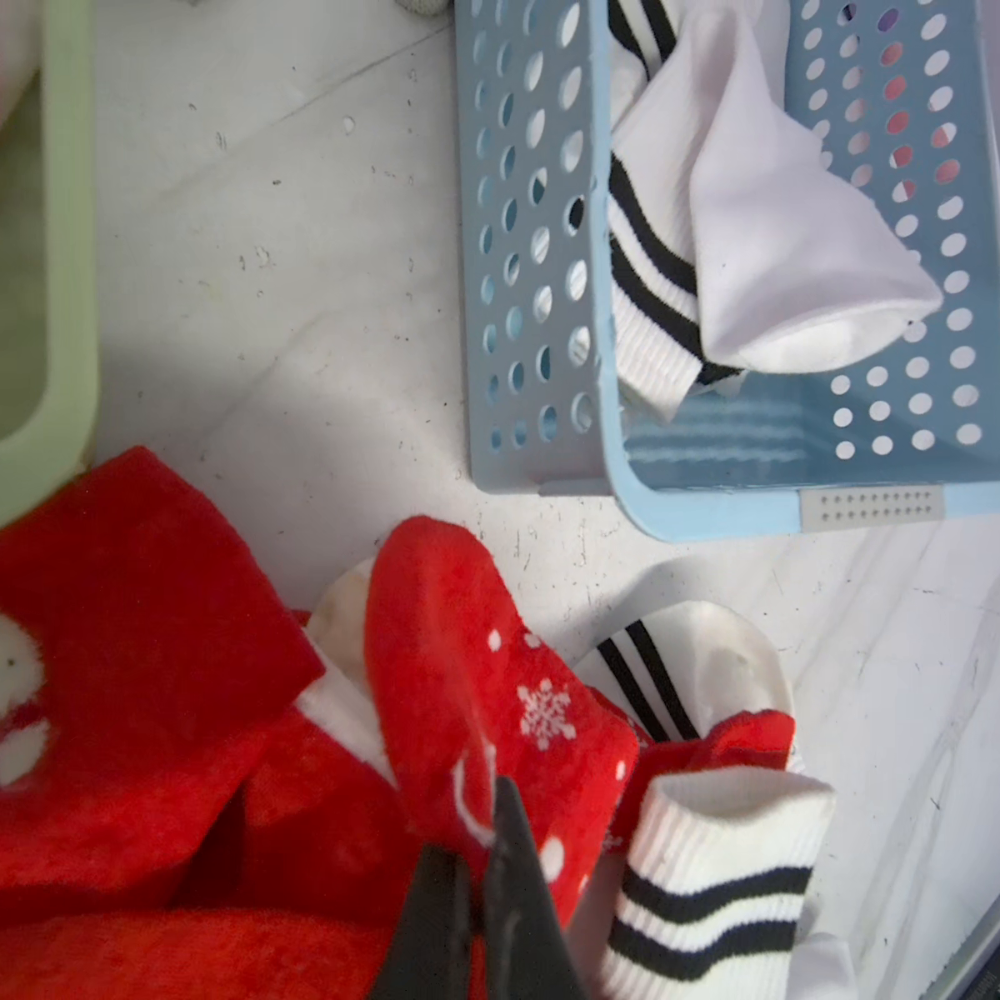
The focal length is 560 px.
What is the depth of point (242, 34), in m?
0.170
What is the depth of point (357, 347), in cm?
18.1
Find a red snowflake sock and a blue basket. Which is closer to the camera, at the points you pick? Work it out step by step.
Red snowflake sock: at (460, 741), depth ~ 8.4 cm
Blue basket: at (877, 442), depth ~ 25.8 cm
Compare the depths: 8.4 < 25.8
Closer: red snowflake sock
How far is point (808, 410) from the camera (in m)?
0.285
